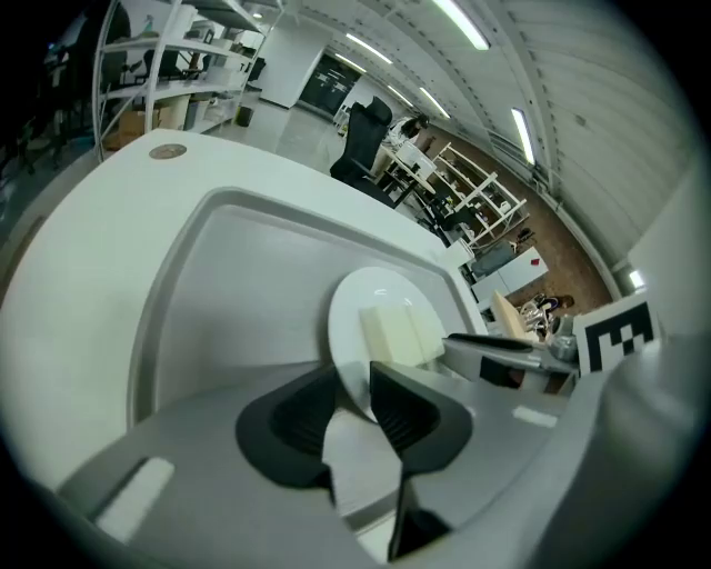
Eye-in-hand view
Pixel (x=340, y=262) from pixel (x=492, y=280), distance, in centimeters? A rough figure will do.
I get 289 centimeters.

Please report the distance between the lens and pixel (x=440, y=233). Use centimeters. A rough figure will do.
Roughly 276 centimeters from the viewpoint.

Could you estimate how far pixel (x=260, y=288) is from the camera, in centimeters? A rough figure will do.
The depth is 9 centimeters.

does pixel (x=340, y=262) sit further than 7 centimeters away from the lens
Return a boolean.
True

